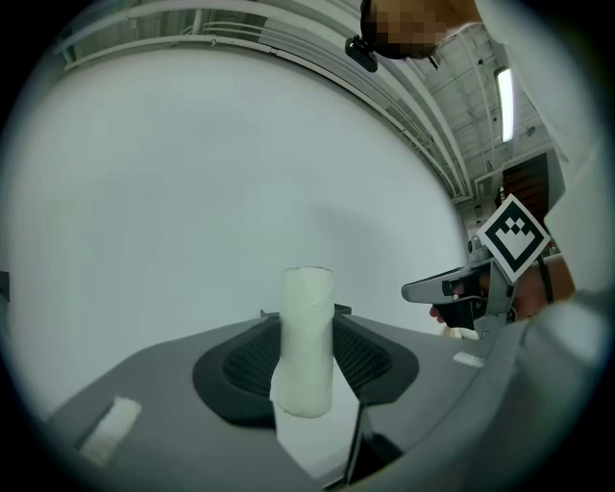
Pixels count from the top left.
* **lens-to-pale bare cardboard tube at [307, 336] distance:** 100 mm
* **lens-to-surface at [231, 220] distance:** 290 mm
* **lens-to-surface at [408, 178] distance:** 862 mm
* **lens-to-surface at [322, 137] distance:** 497 mm
